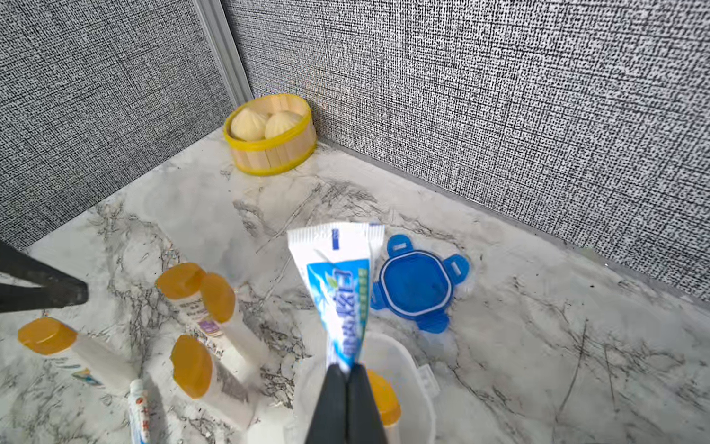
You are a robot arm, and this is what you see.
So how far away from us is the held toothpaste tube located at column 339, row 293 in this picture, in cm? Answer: 9.2
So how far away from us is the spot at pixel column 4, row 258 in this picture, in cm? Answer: 15.4
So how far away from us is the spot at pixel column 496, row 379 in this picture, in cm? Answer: 31.7
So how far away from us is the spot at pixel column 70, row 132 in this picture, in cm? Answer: 56.0
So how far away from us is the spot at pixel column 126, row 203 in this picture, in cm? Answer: 57.3
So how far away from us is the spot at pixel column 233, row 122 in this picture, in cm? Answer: 58.1
